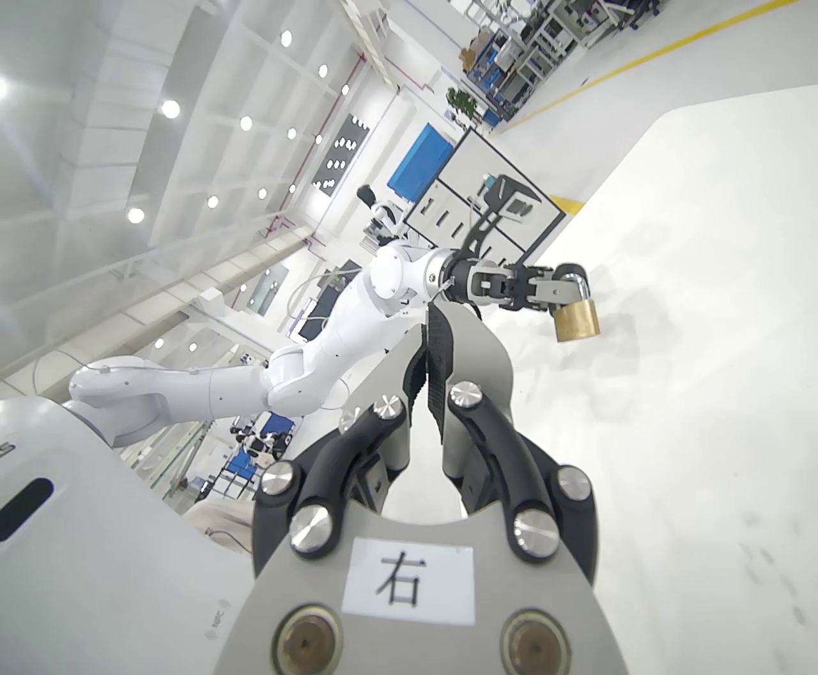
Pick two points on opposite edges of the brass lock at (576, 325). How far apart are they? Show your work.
True size ≈ 3.6 cm
Edge pixels: (572, 304), (579, 338)
Apparent size = √((579 − 572)² + (338 − 304)²) = 35 px
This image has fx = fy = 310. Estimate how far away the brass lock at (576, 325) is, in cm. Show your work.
Distance = focal length × true size / apparent size = 310 × 3.6 / 35 = 31.9 cm
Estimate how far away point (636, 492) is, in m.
0.233
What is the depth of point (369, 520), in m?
0.070
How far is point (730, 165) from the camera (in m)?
0.321
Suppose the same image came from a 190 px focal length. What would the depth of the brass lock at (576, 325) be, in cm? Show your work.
Distance = focal length × true size / apparent size = 190 × 3.6 / 35 = 19.5 cm
